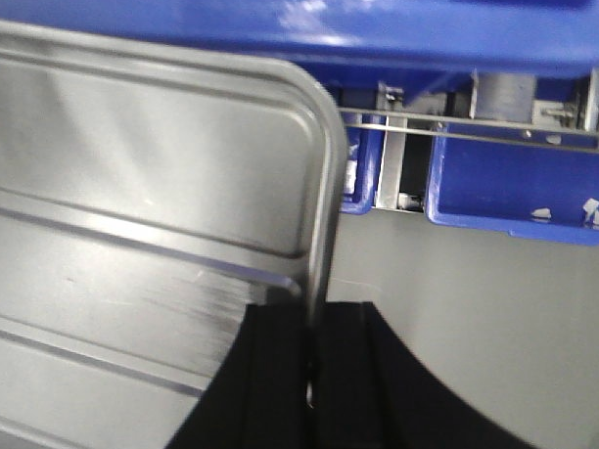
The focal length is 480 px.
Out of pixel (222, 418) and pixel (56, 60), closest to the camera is pixel (222, 418).
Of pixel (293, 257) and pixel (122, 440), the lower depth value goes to pixel (293, 257).
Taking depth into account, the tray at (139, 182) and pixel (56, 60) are 40 mm apart.
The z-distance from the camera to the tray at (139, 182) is 134 mm.
